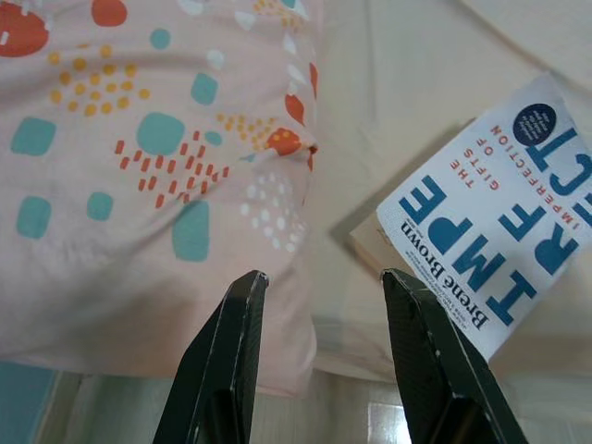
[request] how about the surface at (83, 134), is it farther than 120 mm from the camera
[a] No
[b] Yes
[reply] b
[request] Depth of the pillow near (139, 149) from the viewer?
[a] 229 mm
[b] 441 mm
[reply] a
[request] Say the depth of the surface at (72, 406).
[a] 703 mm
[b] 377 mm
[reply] a
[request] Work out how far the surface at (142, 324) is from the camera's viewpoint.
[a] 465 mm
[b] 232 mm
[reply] b
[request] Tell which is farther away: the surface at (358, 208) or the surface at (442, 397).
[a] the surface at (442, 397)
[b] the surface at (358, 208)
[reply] b
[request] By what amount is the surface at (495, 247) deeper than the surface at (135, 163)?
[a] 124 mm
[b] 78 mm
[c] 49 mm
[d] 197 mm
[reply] b
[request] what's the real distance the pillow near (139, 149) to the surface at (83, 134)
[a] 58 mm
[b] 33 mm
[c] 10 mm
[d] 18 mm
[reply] b
